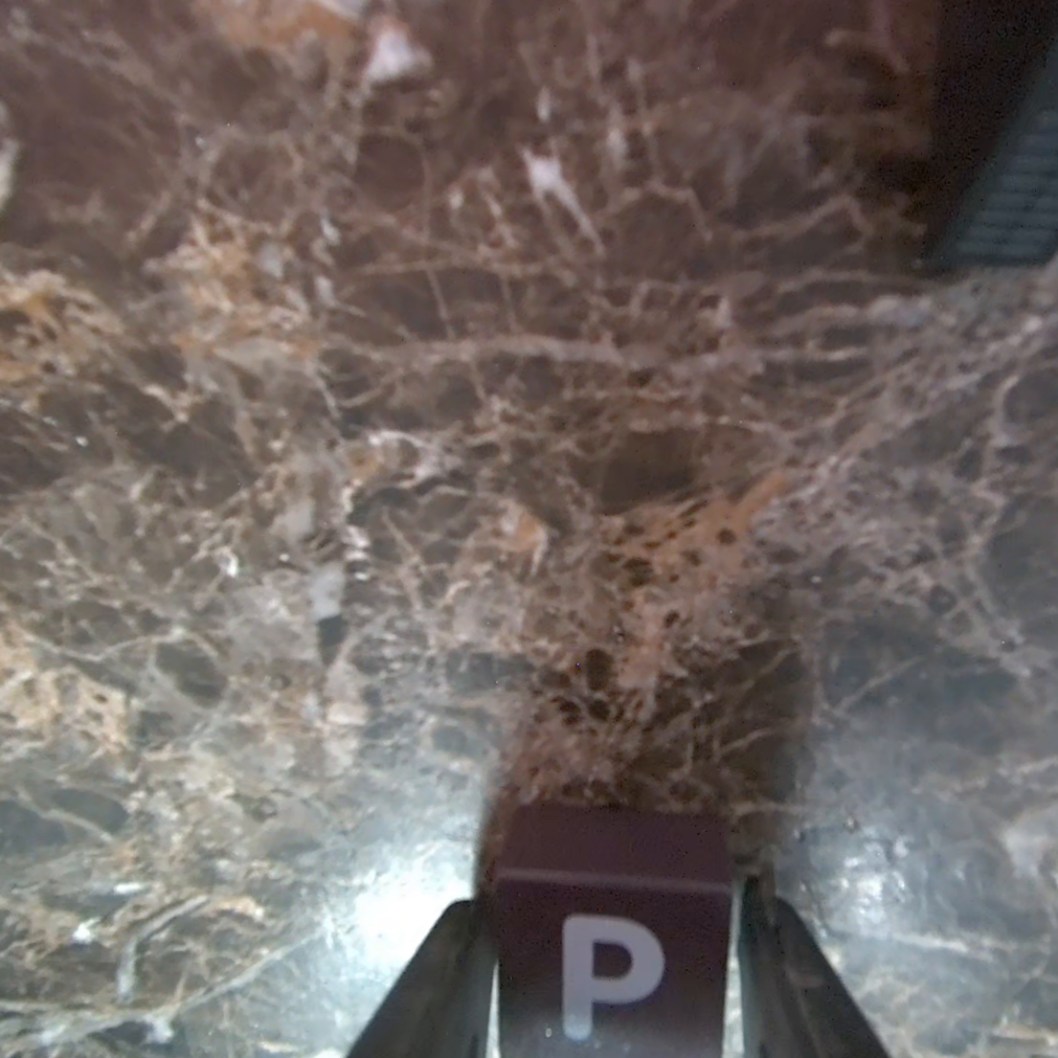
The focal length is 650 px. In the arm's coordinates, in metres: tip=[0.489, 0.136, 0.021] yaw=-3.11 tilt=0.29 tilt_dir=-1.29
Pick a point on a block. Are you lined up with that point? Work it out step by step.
Block: pixel (611, 885)
Spot straight below the gripper: (616, 935)
Error right in the image ≈ 0.001 m
Error up in the image ≈ 0.017 m
Image right, in the arm's axes = (cos(yaw), sin(yaw)) = (cos(-3.11), sin(-3.11)) = (-1.000, -0.032)
Image up, in the arm's axes = (-sin(yaw), cos(yaw)) = (0.032, -1.000)
Move = error right × image right + error up × image up = 0.001 × (-1.000, -0.032) + 0.017 × (0.032, -1.000) = (0.000, -0.017) m
New position = tip + move = (0.489, 0.136) + (0.000, -0.017) = (0.489, 0.119) m
Length of the move = √(0.000² + (-0.017)²) = 0.017 m
Lined up (within 0.02 m)? 0.017 < 0.02, so yes
